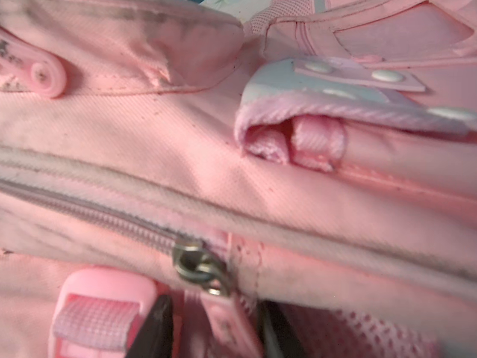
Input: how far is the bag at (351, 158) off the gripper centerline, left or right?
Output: Right: 4.1 centimeters.
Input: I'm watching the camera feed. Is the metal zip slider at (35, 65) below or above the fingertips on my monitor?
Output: Above.
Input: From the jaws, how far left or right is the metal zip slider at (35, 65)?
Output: Left: 5.4 centimeters.
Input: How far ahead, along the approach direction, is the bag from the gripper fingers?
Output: About 0.8 centimeters.
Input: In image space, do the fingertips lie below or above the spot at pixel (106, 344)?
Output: Above.
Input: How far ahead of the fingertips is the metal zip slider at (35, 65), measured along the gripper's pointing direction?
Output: About 3.1 centimeters.
